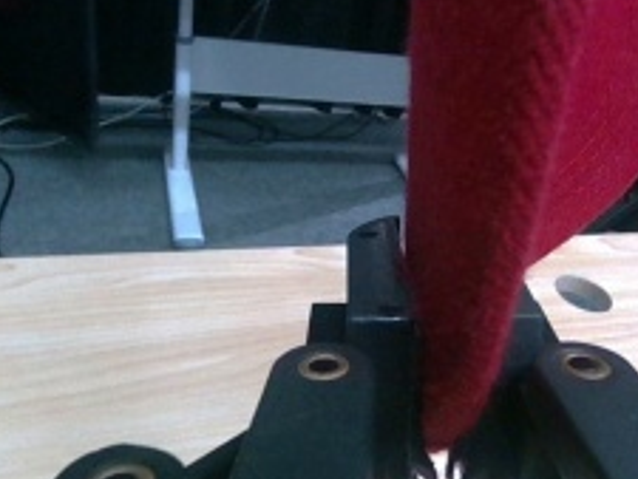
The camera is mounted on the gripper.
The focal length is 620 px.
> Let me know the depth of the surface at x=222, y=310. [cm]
41.9
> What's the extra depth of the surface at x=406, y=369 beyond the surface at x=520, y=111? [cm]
2.1
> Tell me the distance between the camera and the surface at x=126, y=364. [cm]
36.7
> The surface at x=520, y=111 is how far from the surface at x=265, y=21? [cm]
185.9
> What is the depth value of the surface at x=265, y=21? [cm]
180.5
